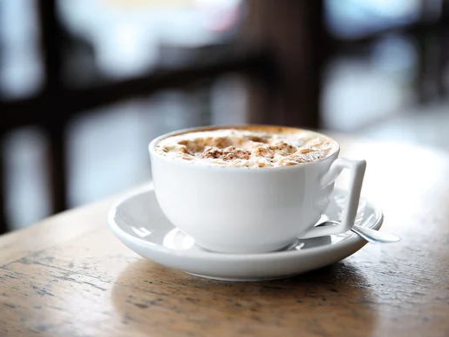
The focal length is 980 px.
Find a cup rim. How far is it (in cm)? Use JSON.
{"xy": [235, 167], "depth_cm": 50.5}
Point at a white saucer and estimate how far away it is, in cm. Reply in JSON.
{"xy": [221, 266], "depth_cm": 49.8}
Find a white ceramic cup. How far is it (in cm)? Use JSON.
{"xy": [251, 198], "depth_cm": 50.5}
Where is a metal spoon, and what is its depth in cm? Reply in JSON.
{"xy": [360, 232], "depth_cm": 52.9}
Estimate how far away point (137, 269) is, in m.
0.543
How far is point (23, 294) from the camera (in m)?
0.514
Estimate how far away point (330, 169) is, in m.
0.522
